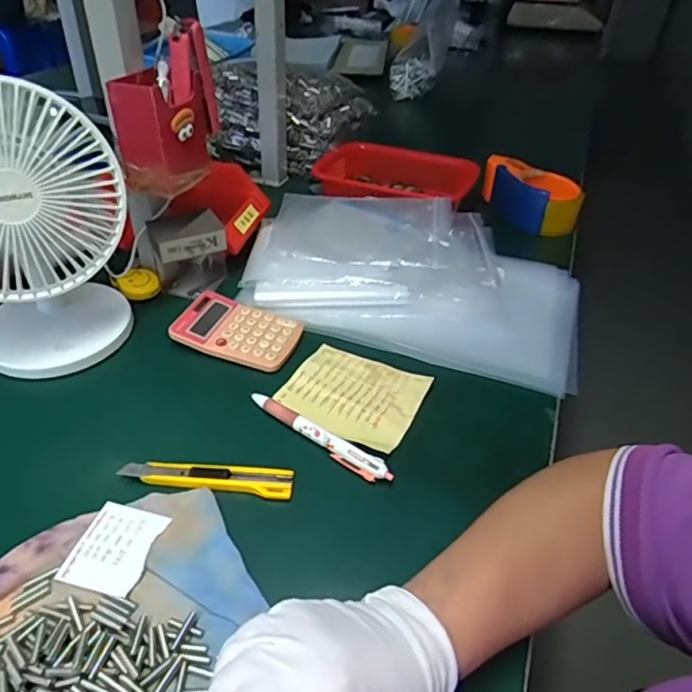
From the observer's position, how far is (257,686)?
0.760 ft

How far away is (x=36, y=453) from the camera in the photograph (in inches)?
20.79

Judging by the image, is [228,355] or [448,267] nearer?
[228,355]

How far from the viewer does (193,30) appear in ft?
1.61

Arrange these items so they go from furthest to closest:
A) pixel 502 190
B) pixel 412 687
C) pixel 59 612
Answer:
pixel 502 190 > pixel 59 612 > pixel 412 687

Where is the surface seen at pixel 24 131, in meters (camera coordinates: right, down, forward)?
(-0.253, -0.169, 0.437)

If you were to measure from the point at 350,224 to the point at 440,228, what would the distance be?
10.5cm

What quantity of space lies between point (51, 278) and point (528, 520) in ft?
1.36

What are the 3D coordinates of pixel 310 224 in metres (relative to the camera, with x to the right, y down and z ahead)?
(-0.040, -0.138, 0.634)

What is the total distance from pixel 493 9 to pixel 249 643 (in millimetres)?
2669

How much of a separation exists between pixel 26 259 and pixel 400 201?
42.6 cm

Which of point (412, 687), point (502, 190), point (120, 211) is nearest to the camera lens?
point (412, 687)

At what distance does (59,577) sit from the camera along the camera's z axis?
36.0 centimetres

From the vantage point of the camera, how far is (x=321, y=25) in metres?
2.06

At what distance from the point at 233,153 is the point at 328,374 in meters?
0.52

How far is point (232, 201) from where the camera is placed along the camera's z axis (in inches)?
27.95

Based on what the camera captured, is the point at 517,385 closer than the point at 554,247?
Yes

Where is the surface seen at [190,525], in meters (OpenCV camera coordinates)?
(-0.109, 0.127, 0.391)

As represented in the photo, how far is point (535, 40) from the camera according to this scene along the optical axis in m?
2.01

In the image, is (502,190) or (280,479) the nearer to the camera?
(280,479)

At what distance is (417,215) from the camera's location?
0.67 meters

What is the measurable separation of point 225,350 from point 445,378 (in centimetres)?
21.0

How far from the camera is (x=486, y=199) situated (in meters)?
0.83
